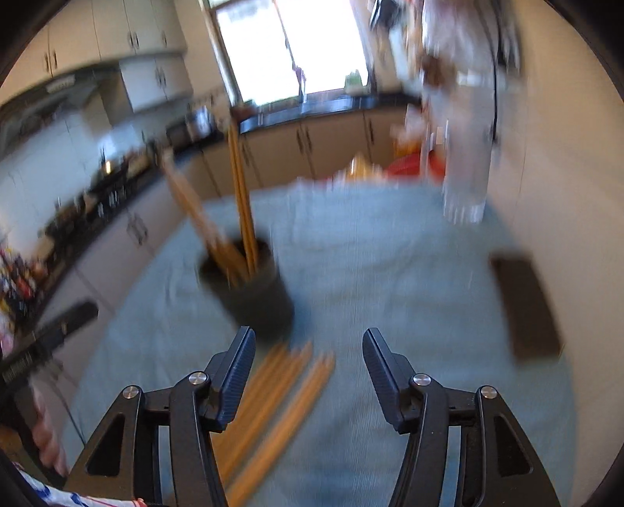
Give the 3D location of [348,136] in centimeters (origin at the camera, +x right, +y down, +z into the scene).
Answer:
(23.3, -76.4, 121.3)

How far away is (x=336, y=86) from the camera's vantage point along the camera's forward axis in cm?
147.3

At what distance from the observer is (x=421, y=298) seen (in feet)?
0.845

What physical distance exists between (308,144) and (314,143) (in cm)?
3.9

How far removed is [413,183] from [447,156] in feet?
0.473

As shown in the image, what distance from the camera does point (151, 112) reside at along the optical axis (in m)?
1.367

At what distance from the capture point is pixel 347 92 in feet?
4.735

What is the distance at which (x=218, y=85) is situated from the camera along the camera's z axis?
1464 mm

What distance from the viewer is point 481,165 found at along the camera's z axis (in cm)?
27.0

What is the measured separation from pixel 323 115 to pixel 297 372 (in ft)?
4.400

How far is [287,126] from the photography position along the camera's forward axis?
1.224m

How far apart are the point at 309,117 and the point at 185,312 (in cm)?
126.9

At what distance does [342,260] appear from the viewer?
33.2cm

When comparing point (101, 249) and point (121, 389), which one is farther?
point (101, 249)

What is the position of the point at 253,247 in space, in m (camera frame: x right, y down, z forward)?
(-0.056, -0.023, 0.240)

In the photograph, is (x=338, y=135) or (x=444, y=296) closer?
(x=444, y=296)

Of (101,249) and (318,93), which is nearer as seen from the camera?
(101,249)

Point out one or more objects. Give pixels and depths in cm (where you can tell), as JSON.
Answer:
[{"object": "glass mug", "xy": [466, 187]}, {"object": "cup", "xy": [259, 302], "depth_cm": 22.0}]
